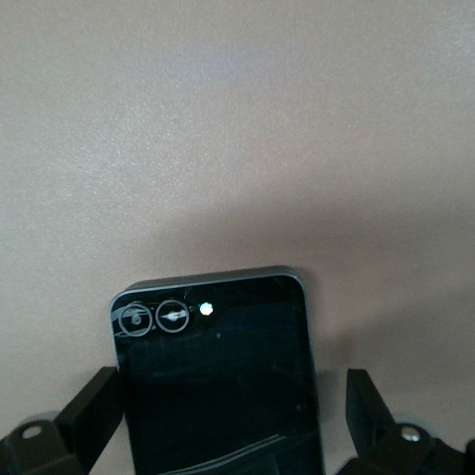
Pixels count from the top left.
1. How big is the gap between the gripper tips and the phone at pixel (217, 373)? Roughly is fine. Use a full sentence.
Right now, the phone at pixel (217, 373) is 0.03 m from the gripper tips.
